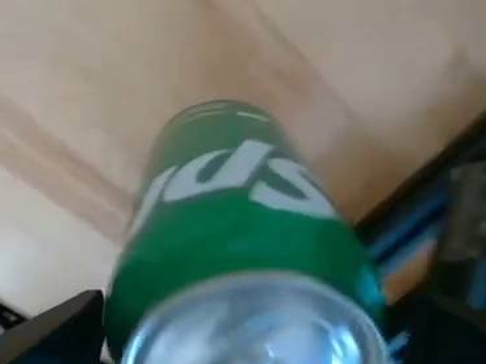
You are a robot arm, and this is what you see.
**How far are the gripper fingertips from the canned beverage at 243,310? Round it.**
~0.03 m

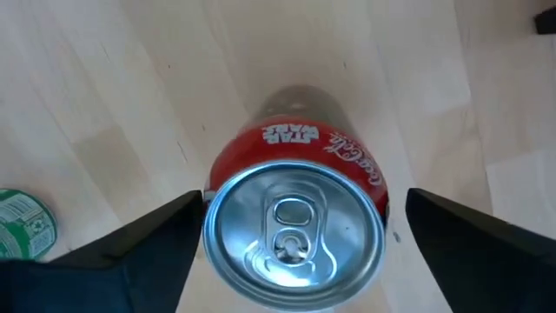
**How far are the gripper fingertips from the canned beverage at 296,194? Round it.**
~0.02 m

